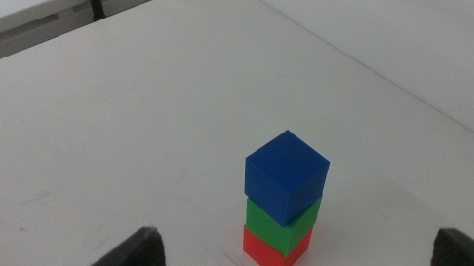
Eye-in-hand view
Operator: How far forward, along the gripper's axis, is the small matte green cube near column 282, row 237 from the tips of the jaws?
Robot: Roughly 23.1 cm.
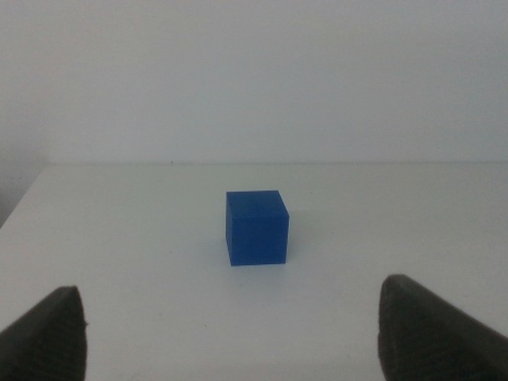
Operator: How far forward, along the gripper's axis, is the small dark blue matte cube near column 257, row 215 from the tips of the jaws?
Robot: Roughly 27.5 cm.
